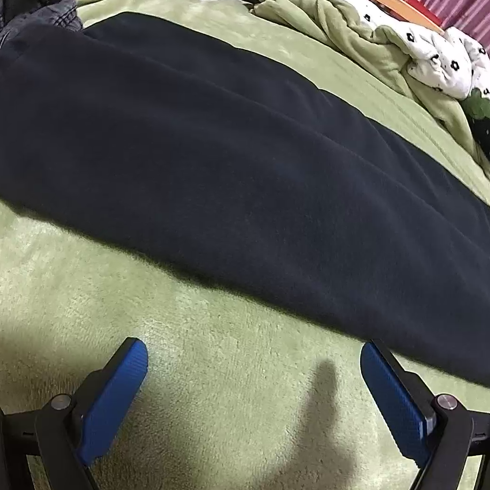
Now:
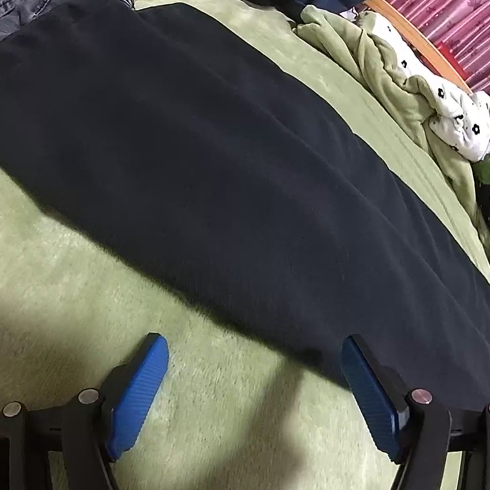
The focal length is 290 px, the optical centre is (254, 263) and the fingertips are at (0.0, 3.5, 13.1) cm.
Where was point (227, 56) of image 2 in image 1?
[182, 49]
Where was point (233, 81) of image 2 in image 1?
[189, 70]
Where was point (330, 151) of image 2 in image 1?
[297, 111]
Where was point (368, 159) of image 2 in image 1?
[341, 111]
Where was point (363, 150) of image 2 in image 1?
[334, 104]
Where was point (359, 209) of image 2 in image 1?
[333, 158]
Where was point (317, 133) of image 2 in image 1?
[282, 98]
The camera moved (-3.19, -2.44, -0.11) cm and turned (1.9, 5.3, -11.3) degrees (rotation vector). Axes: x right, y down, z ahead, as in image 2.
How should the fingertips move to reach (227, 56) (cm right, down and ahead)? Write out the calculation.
Match in image 1: (182, 49)
Lens distortion: too large to triangulate
Depth by eye ~ 22.5 cm
Right of the camera ~ -2.5 cm
Down from the camera ~ -19.9 cm
From the fingertips = (right, down, depth) - fingertips = (-2.5, -19.9, 22.5) - (0.0, 3.5, 13.1) = (-2.5, -23.4, 9.4) cm
Is that point where the fingertips would close? no
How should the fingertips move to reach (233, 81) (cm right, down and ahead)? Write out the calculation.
Match in image 1: (189, 70)
Lens distortion: too large to triangulate
Depth by eye ~ 21.3 cm
Right of the camera ~ -1.7 cm
Down from the camera ~ -15.6 cm
From the fingertips = (right, down, depth) - fingertips = (-1.7, -15.6, 21.3) - (0.0, 3.5, 13.1) = (-1.7, -19.1, 8.2) cm
Is that point where the fingertips would close? no
